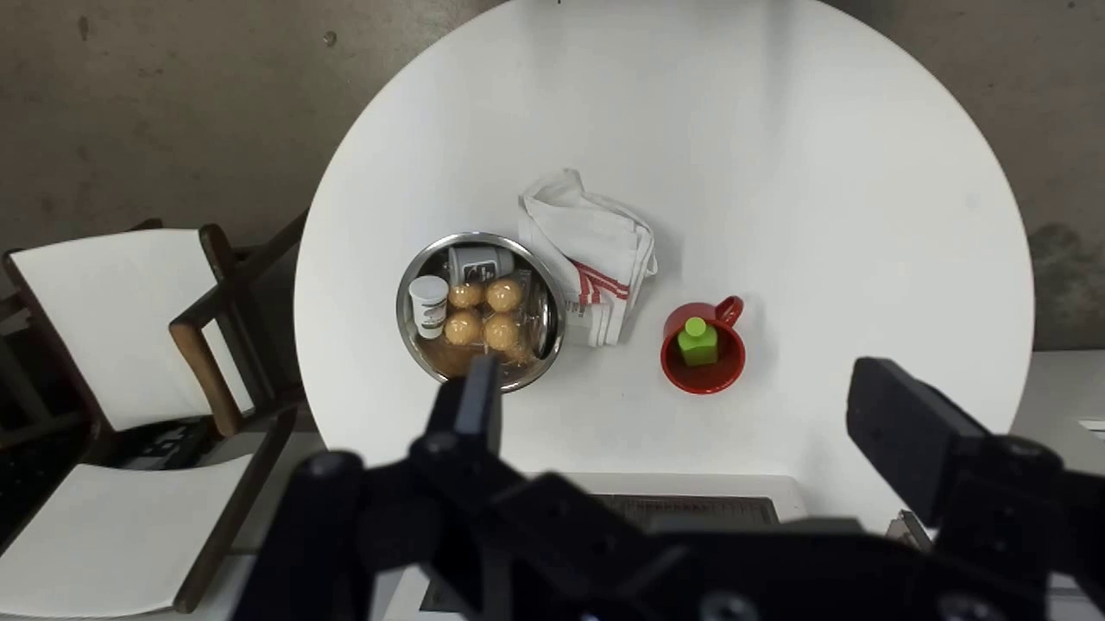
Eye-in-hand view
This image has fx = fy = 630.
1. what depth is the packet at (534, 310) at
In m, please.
around 0.743 m
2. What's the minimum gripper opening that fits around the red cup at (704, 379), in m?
around 0.093 m
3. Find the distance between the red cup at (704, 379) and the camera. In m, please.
around 0.736 m
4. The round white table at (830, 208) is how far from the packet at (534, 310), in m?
around 0.359 m
